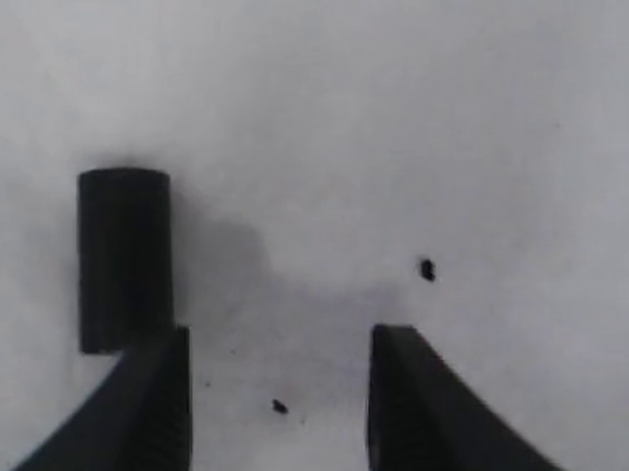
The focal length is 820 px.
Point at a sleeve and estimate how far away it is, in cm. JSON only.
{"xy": [123, 259], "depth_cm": 15.1}
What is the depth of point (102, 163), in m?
0.165
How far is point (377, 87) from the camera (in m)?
0.176
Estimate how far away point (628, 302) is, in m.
0.175
